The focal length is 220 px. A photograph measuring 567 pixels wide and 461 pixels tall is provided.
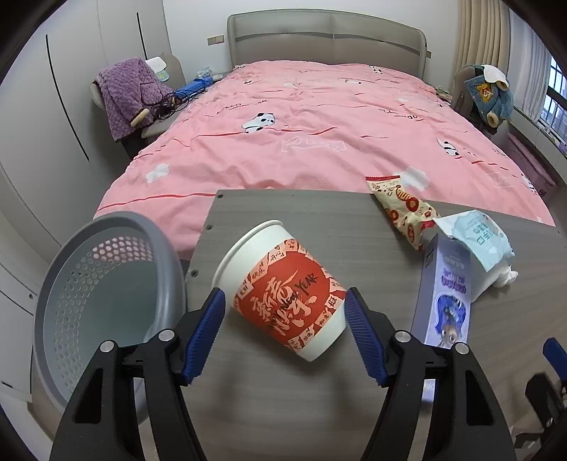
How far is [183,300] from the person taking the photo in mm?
169

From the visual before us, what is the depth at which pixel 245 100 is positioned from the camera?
2.280 feet

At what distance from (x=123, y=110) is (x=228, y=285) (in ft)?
3.978

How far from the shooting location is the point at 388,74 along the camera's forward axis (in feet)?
4.008

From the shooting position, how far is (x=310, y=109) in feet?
1.909

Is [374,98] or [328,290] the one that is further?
[374,98]

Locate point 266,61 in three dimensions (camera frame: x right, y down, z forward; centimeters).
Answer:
(-15.0, -147.0, 132.0)

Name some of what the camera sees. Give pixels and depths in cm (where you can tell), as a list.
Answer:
- grey perforated waste basket [106, 298]: 26.7 cm
- grey wood-grain bench [283, 397]: 13.2 cm
- pink bed [319, 117]: 53.7 cm
- red-and-white paper cup [283, 287]: 11.9 cm
- red-and-cream snack bag [404, 209]: 19.4 cm
- purple garment [123, 96]

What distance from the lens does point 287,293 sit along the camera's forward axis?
0.387 feet

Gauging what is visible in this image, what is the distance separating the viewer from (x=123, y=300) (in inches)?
10.89

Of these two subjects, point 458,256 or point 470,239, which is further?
point 458,256

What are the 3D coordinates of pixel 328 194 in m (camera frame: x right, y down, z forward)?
(0.051, -0.055, 0.249)

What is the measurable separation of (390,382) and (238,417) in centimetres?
12.7

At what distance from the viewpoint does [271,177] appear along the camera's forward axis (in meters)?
0.402

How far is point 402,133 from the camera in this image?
18.74 inches

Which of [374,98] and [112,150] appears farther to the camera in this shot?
[112,150]

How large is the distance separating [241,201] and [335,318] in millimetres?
178

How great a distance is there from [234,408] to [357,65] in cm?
209.7
